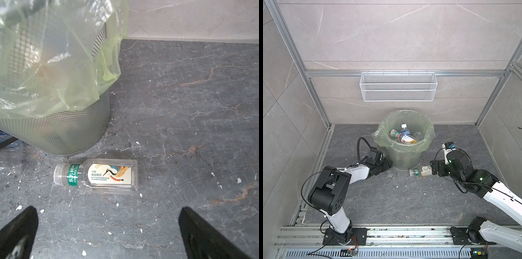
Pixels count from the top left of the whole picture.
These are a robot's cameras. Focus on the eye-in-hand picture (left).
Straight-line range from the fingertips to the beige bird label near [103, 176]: 16 cm.
